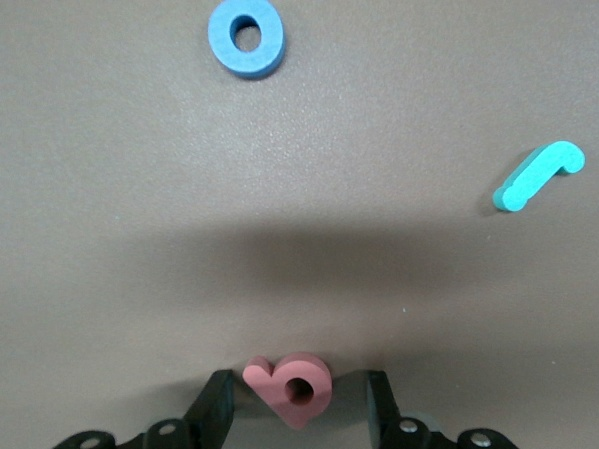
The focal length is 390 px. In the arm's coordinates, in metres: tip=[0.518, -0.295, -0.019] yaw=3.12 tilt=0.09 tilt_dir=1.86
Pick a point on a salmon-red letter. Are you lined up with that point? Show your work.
Salmon-red letter: at (290, 386)
Where the gripper would land: (298, 390)
Offset right in the picture ≈ -0.002 m
Offset up in the picture ≈ 0.009 m
Picture right, in the arm's axes = (cos(yaw), sin(yaw)) = (cos(3.12), sin(3.12)) = (-1.000, 0.022)
Picture up, in the arm's axes = (-sin(yaw), cos(yaw)) = (-0.022, -1.000)
Move = offset right · picture right + offset up · picture up = -0.002 · (-1.000, 0.022) + 0.009 · (-0.022, -1.000) = (0.002, -0.009) m
New position = tip + move = (0.518, -0.295) + (0.002, -0.009) = (0.520, -0.304) m
Length of the move = √(0.002² + (-0.009)²) = 0.009 m
Lined up (within 0.02 m)? 0.009 < 0.02, so yes
